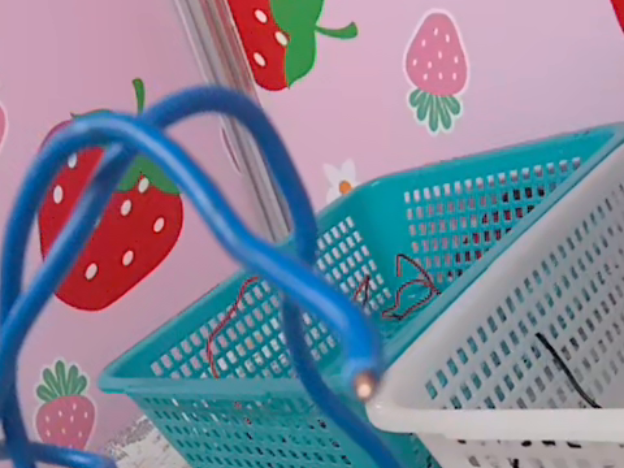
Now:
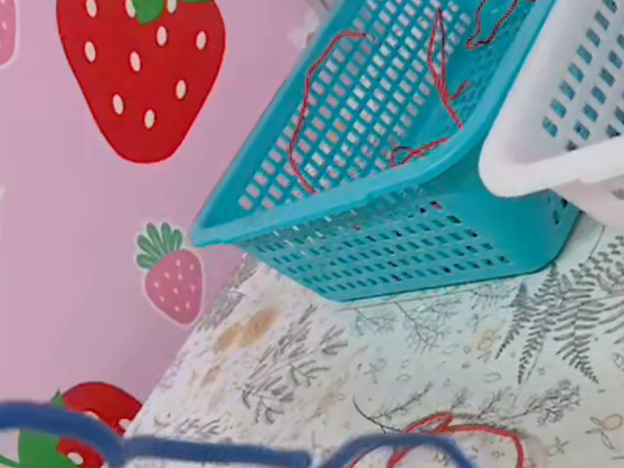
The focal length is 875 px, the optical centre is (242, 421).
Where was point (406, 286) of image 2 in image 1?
out of view
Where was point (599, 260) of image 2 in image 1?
out of view
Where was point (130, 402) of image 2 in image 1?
out of view
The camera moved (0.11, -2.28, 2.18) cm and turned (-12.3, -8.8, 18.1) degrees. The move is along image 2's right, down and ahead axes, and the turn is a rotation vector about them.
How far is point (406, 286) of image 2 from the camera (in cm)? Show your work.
Same point in image 1: out of view, so can't triangulate
Depth ≈ 54.4 cm
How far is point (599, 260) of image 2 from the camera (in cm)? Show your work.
Same point in image 1: out of view, so can't triangulate
Depth ≈ 44.2 cm
